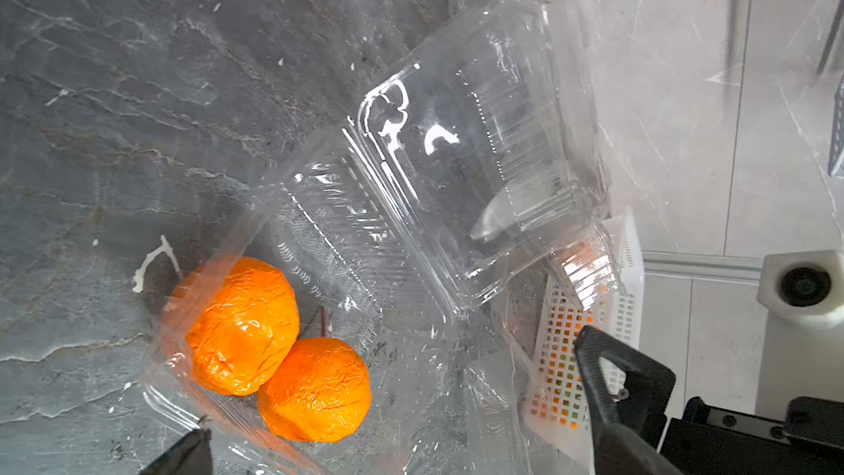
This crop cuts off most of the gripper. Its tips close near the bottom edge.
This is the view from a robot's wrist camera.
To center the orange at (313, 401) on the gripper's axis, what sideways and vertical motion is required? left 4.5 cm; down 6.3 cm
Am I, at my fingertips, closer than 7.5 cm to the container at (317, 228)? no
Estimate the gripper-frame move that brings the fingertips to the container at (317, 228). left 5.7 cm; down 2.2 cm; forward 16.3 cm
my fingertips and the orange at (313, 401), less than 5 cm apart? no
